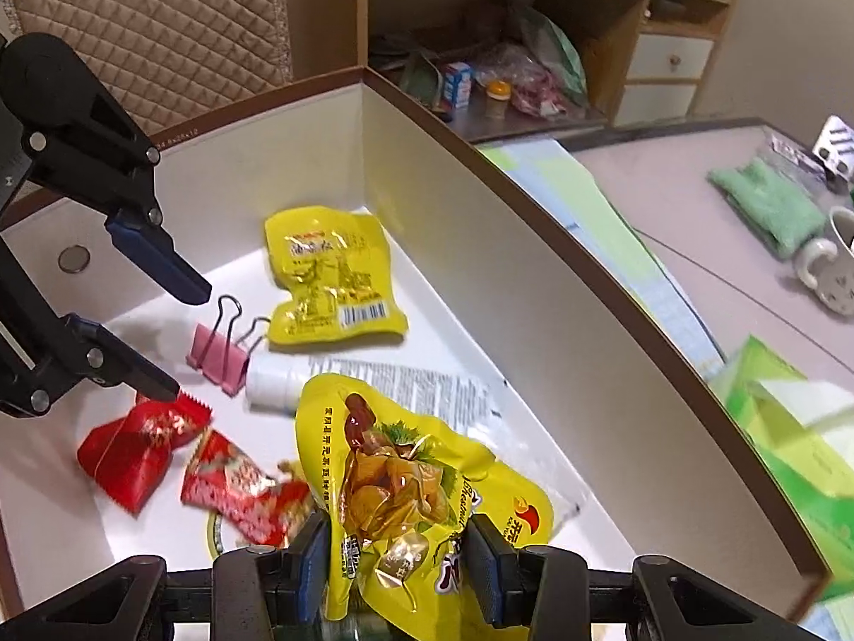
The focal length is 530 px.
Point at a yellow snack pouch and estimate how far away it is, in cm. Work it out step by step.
Location: (328, 256)
Opposite edges: (276, 277), (389, 268)
Apparent size = √((389 - 276)² + (277 - 268)²) = 113 px
Physical size ≈ 7.1 cm
Distance from the camera = focal length × physical size / apparent size = 530 × 7.1 / 113 = 33.3 cm
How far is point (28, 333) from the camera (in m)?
0.122
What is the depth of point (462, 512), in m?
0.135
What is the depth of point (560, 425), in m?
0.263
